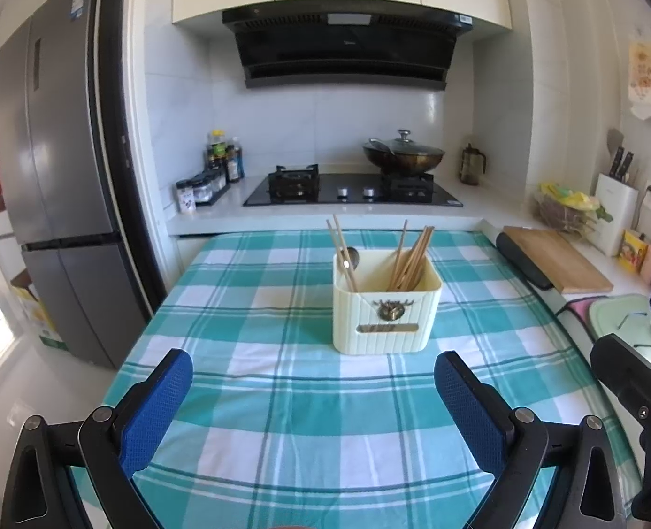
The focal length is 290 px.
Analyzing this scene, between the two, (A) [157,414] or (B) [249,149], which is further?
(B) [249,149]

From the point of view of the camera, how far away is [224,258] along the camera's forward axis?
729mm

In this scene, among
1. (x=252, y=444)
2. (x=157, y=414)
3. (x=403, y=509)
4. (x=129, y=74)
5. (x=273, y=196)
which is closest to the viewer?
(x=157, y=414)

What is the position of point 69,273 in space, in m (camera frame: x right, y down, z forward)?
(-1.079, 0.031, 0.874)

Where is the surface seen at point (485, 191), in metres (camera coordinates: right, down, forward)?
(0.696, -0.317, 1.100)

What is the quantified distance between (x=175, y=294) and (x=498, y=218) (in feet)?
3.165

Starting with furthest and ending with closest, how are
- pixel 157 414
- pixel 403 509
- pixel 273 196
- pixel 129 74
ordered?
pixel 273 196, pixel 129 74, pixel 403 509, pixel 157 414

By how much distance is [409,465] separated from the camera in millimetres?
280

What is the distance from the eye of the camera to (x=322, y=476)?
0.275m

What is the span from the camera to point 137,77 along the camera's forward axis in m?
0.562

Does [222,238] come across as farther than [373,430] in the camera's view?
Yes

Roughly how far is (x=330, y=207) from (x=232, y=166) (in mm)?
583

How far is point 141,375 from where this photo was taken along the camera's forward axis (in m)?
0.388

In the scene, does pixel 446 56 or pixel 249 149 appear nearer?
pixel 446 56

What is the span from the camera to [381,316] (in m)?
0.403

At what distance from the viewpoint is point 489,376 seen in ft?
1.272

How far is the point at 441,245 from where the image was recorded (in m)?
0.772

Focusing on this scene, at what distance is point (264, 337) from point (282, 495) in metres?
0.278

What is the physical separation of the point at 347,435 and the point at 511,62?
1275mm

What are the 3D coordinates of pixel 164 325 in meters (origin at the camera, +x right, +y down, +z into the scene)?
(-0.316, 0.120, 0.500)

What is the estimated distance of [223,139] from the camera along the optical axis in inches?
46.55

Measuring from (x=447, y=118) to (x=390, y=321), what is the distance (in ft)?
3.919

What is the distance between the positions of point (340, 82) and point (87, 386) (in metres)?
1.966
